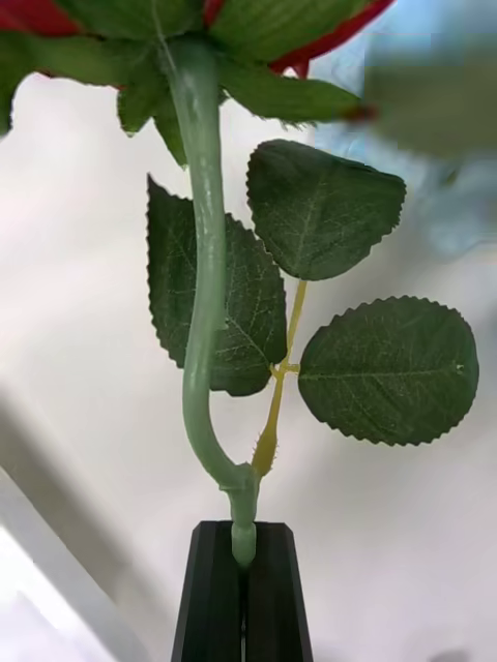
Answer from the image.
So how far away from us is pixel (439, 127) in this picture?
8.8 inches
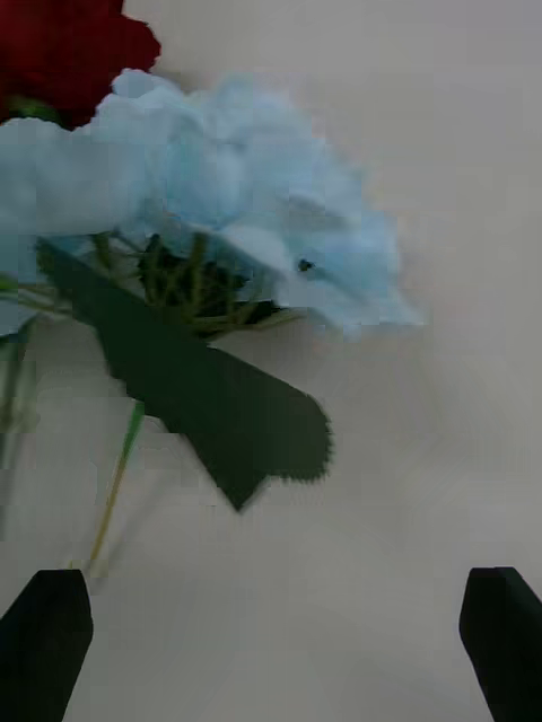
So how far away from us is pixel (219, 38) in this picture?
8.2 inches
